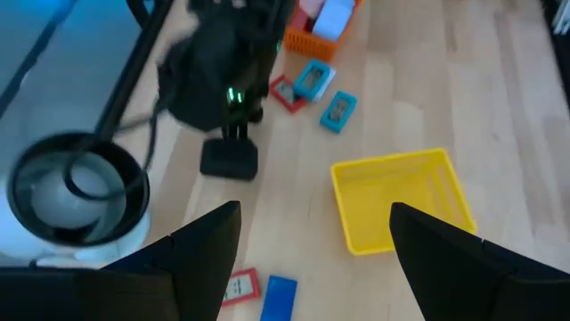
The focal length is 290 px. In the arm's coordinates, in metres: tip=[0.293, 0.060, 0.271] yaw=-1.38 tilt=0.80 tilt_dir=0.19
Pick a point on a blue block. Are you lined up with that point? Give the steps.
Blue block: pixel (281, 286)
Going straight down, the gripper lands at: (296, 276)
Offset right in the picture: about -0.018 m
Offset up in the picture: about -0.014 m
Picture right, in the arm's axes = (cos(yaw), sin(yaw)) = (cos(-1.38), sin(-1.38)) = (0.190, -0.982)
Picture up, in the arm's axes = (-sin(yaw), cos(yaw)) = (0.982, 0.190)
Move = offset right * picture right + offset up * picture up = -0.018 * (0.190, -0.982) + (-0.014) * (0.982, 0.190) = (-0.017, 0.015) m
Target = tip + move = (0.293, 0.060) + (-0.017, 0.015) = (0.276, 0.075) m
Length of the move = sqrt((-0.017)^2 + 0.015^2) = 0.023 m
Lined up (within 0.02 m)? 0.023 >= 0.02, so no
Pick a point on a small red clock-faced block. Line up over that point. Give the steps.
Small red clock-faced block: pixel (294, 102)
Going straight down, the gripper lands at: (296, 276)
Offset right in the picture: about -0.001 m
Offset up in the picture: about 0.257 m
Picture right, in the arm's axes = (cos(yaw), sin(yaw)) = (cos(-1.38), sin(-1.38)) = (0.190, -0.982)
Picture up, in the arm's axes = (-sin(yaw), cos(yaw)) = (0.982, 0.190)
Move = offset right * picture right + offset up * picture up = -0.001 * (0.190, -0.982) + 0.257 * (0.982, 0.190) = (0.252, 0.050) m
Target = tip + move = (0.293, 0.060) + (0.252, 0.050) = (0.545, 0.110) m
Length of the move = sqrt(0.252^2 + 0.050^2) = 0.257 m
Lined up to begin with (within 0.02 m)? 0.257 >= 0.02, so no
